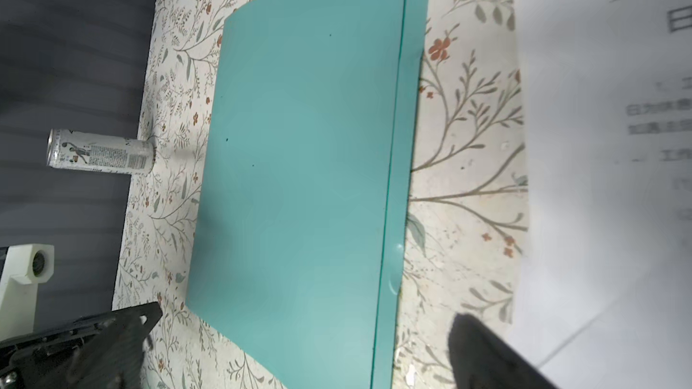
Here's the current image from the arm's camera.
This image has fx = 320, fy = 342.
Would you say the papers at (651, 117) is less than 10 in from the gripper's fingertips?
yes

